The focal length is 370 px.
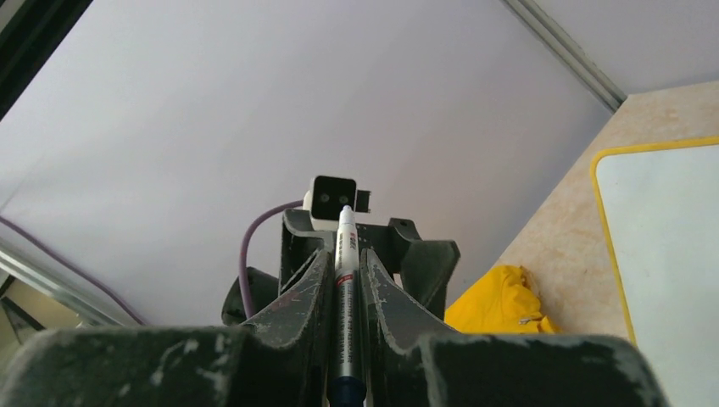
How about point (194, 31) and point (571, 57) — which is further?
point (571, 57)

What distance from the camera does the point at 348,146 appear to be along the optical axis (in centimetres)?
75.1

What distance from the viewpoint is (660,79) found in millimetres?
679

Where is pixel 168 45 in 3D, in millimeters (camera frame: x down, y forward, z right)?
(-300, 678, -357)

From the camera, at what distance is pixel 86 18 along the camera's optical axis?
65.4 centimetres

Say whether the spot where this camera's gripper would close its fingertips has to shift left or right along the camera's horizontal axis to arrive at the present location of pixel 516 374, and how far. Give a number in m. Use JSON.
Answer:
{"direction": "right", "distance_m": 0.018}

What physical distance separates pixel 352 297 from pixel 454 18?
773 millimetres

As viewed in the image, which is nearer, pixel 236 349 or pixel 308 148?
pixel 236 349

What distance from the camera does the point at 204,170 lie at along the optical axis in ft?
2.368

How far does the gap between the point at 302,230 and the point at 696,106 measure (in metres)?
0.700

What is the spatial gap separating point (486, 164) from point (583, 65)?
0.946 ft

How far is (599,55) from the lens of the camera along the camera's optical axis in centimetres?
73.6

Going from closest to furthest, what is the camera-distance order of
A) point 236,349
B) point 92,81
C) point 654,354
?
point 236,349 < point 654,354 < point 92,81

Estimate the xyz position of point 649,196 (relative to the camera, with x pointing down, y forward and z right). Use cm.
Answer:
(-0.8, 28.9, 23.1)

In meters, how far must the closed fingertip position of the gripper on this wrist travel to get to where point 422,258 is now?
0.104

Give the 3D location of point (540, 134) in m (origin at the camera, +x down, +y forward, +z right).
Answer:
(-0.157, 0.799, 0.396)

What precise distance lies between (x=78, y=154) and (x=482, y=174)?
0.809 metres

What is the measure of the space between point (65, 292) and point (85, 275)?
42 mm

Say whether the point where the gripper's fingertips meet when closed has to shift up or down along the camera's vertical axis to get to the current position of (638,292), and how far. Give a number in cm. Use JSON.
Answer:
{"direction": "down", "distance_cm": 5.9}

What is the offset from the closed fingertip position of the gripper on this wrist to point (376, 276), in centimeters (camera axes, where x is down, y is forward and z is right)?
(0.1, -3.8, 0.9)

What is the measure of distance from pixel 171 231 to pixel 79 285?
0.209 metres

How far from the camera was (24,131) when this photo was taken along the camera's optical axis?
67.0cm

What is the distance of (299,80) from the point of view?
719 millimetres

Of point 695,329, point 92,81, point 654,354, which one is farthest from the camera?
point 92,81

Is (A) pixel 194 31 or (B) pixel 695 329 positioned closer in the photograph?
(B) pixel 695 329

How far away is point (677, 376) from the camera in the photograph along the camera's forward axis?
32.0 cm

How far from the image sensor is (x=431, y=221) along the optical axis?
2.619 feet
